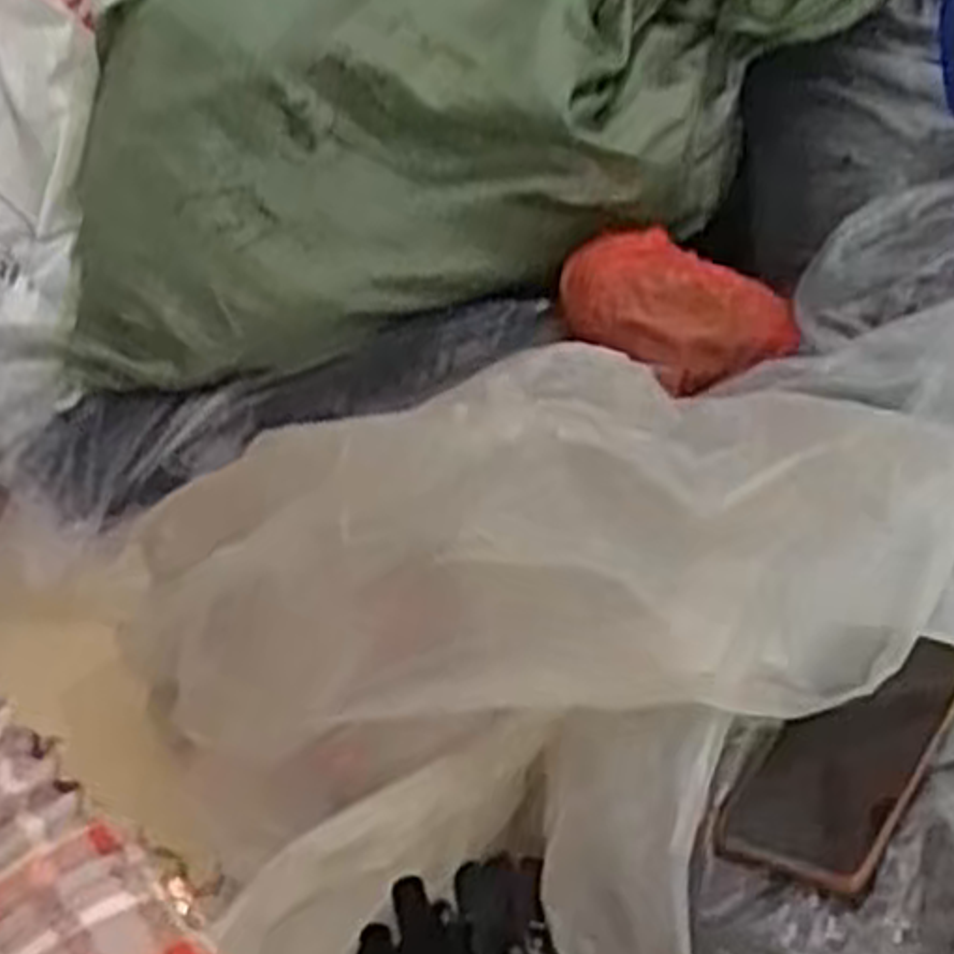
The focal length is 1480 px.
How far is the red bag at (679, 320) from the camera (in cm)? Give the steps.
Endpoints: (581, 247), (786, 356)
True size ~ 17.6 cm
Size in pixels = sqrt((786 - 581)**2 + (356 - 247)**2) = 232 px
Distance from the camera = focal length * true size / size in pixels = 1480 * 17.6 / 232 = 112.3 cm
